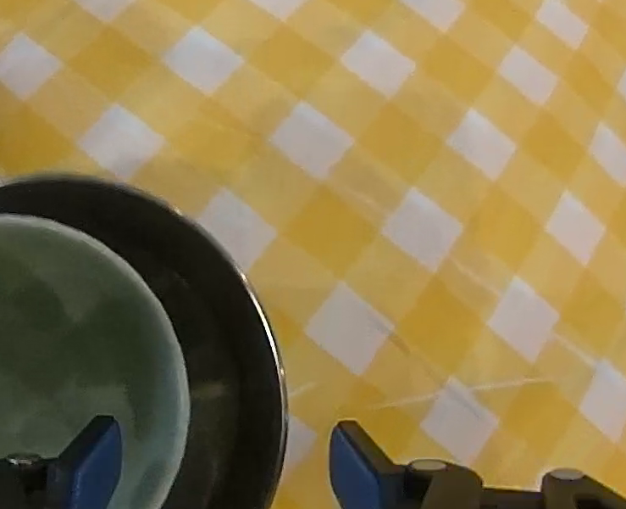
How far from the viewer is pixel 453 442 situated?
0.275 m

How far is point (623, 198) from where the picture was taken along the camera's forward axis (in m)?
0.328

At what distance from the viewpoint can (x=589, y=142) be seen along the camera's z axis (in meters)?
0.332

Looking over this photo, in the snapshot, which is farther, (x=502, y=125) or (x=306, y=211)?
(x=502, y=125)

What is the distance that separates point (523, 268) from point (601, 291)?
0.050 m

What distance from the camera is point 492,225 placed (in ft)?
1.004

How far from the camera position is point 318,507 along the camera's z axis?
0.841 ft

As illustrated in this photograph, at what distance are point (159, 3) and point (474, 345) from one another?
22.9 centimetres

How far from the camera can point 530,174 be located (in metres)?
0.318

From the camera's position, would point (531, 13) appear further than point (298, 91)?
Yes

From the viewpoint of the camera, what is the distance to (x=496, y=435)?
28.0 centimetres

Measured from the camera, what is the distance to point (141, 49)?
0.293 m

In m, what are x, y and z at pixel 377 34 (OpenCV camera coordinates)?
(0.036, -0.115, 0.321)

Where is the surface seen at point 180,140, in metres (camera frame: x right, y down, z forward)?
(-0.060, -0.053, 0.285)

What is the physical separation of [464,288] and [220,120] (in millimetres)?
138

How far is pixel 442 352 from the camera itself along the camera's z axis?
28.5 centimetres

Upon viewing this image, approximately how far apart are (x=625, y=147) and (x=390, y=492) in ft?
1.030

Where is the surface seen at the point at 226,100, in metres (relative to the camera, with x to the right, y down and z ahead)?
(-0.040, -0.073, 0.295)

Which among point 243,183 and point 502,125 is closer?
point 243,183

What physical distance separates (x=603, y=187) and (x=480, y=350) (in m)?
0.123

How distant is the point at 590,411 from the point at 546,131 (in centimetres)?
14.8
